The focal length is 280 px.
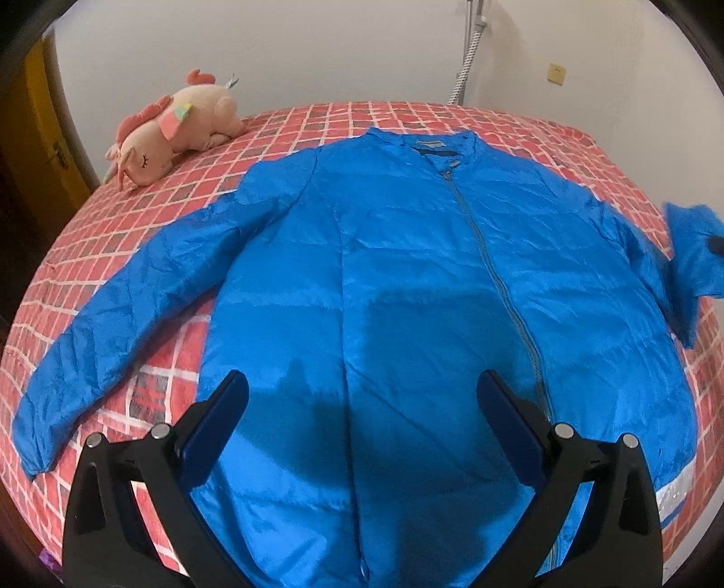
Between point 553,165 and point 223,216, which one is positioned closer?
point 223,216

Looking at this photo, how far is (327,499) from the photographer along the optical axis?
0.389 feet

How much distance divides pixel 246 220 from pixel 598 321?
0.311 metres

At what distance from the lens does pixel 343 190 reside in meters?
0.281

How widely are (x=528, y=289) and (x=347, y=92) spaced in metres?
0.992

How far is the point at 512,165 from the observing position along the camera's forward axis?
0.330 m

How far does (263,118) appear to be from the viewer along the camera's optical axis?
532mm

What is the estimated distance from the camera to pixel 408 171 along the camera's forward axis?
30.8 centimetres

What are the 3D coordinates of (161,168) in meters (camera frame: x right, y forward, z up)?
(-0.385, 0.381, 0.247)

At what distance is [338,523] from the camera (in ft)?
0.365

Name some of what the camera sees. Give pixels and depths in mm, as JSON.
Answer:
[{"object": "glossy blue padded jacket", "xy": [407, 290], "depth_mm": 199}]

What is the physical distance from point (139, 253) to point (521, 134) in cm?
72.1

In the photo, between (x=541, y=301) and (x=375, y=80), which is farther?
(x=375, y=80)

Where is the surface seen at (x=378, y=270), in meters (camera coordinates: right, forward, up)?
(0.011, 0.213, 0.021)

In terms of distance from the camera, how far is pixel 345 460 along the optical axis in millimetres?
131

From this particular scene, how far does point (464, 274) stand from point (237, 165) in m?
0.376

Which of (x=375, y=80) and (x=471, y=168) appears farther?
(x=375, y=80)

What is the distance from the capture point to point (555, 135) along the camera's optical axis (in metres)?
0.495
